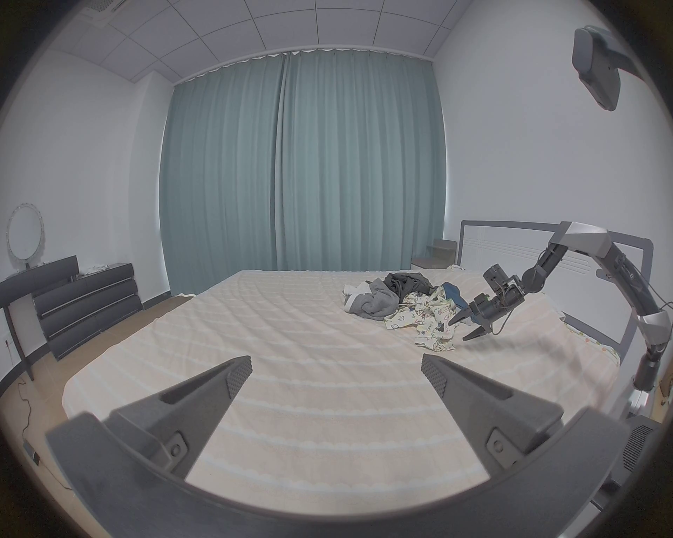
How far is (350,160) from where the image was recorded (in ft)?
5.09

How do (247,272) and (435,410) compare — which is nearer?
(435,410)

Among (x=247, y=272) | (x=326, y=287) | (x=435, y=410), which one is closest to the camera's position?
(x=435, y=410)

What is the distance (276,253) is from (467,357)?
1678mm

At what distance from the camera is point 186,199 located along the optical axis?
1608 mm

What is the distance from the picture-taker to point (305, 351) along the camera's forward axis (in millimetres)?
505

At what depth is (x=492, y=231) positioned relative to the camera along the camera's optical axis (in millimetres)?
1052

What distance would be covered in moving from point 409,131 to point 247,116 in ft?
5.51

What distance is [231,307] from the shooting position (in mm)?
779

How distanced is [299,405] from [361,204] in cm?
163.0

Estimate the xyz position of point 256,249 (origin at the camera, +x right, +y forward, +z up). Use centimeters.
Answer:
(-79.8, 173.1, 19.2)

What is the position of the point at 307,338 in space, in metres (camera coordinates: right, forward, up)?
(-0.092, 0.574, -0.233)

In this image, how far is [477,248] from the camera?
1.22 metres

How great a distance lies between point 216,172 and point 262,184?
581 millimetres

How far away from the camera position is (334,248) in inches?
68.28

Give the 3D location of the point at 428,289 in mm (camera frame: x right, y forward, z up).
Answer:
(420, 762, -98)

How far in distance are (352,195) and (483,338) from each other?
1.51 meters

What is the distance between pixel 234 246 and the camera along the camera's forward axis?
1740mm

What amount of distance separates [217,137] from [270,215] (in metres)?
1.13

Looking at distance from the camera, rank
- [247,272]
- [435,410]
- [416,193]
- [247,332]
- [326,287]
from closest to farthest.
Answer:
[435,410], [247,332], [326,287], [247,272], [416,193]

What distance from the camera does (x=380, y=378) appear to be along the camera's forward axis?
0.40m

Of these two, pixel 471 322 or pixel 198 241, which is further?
pixel 198 241

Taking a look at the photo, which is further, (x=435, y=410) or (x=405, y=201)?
(x=405, y=201)
